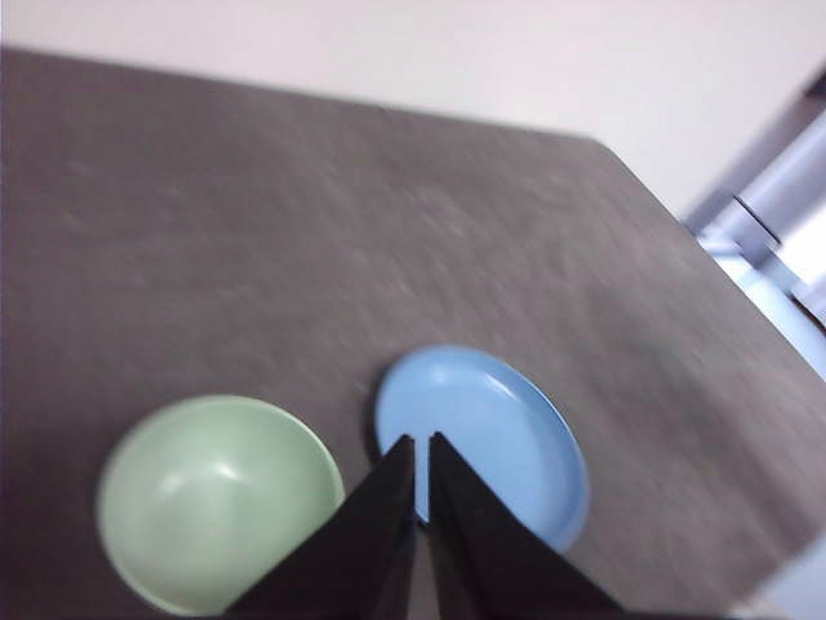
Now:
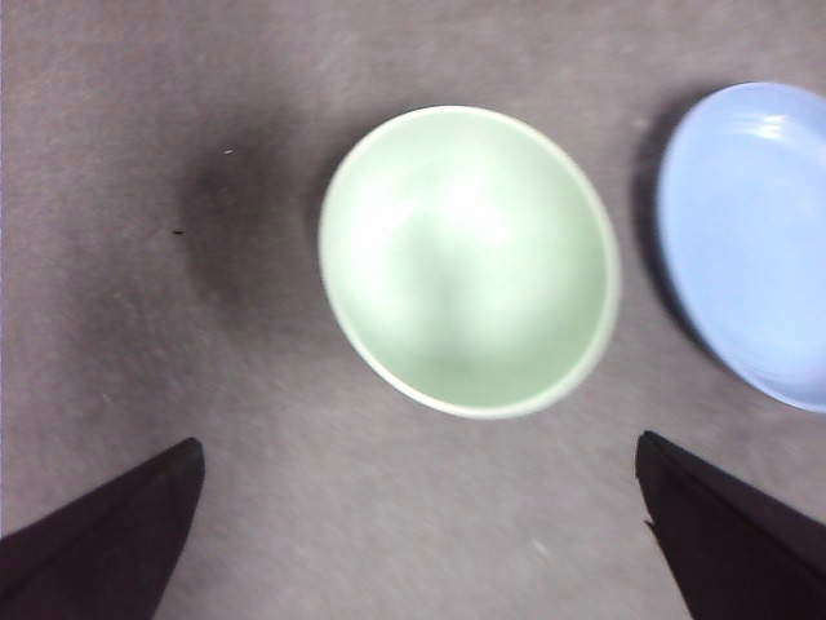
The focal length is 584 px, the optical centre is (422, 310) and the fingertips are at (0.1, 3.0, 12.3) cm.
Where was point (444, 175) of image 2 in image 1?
[209, 450]
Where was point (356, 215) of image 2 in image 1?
[133, 494]
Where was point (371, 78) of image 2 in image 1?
[145, 391]
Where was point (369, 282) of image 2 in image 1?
[149, 544]
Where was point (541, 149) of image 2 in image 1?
[287, 420]
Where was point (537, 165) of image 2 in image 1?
[284, 431]
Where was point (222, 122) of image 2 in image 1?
[18, 445]
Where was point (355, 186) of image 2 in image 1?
[130, 473]
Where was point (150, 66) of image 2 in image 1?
out of view
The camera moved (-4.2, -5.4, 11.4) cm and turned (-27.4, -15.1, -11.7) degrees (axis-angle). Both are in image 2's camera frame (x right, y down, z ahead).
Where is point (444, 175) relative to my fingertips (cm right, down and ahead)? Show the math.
In image 1: (209, 450)
Lens distortion: small
With the camera's turn undone = (209, 450) rotated by (27.4, 15.1, 11.7) degrees = (377, 137)
Disparity in x = 377 - 444 = -67 px
Pixels from centre = 377 - 422 = -45 px
Depth = (focal length · move right - pixels from centre · move ahead) / disparity = (584 · (-4.2) - (-45) · 11.4) / (-67) = (-2452.8 - (-513)) / (-67) = -1939.8 / (-67) = 29.0 cm
Right of the camera = (x - centre x) · depth / focal length = (444 - 422) · 29.0 / 584 = 1.1 cm
Down from the camera = (y - centre y) · depth / focal length = (175 - 310) · 29.0 / 584 = -6.7 cm
Offset = (right, down, depth) - fingertips = (1.1, -6.7, 29.0) - (0.1, 3.0, 12.3) = (1.0, -9.7, 16.7) cm
Is that point where the fingertips would close? no
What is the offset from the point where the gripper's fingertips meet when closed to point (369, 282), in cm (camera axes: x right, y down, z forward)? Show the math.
In image 1: (149, 544)
Lens distortion: small
With the camera's turn undone = (149, 544) rotated by (27.4, 15.1, 11.7) degrees = (320, 210)
Disparity in y = 210 - 282 = -72 px
Pixels from centre = 210 - 310 = -100 px
Depth = (focal length · move down - pixels from centre · move ahead) / disparity = (584 · (-5.4) - (-100) · 11.4) / (-72) = (-3153.6 - (-1140)) / (-72) = -2013.6 / (-72) = 28.0 cm
Right of the camera = (x - centre x) · depth / focal length = (369 - 422) · 28.0 / 584 = -2.5 cm
Down from the camera = (y - centre y) · depth / focal length = (282 - 310) · 28.0 / 584 = -1.3 cm
Offset = (right, down, depth) - fingertips = (-2.5, -1.3, 28.0) - (0.1, 3.0, 12.3) = (-2.6, -4.3, 15.7) cm
Is that point where the fingertips would close? no
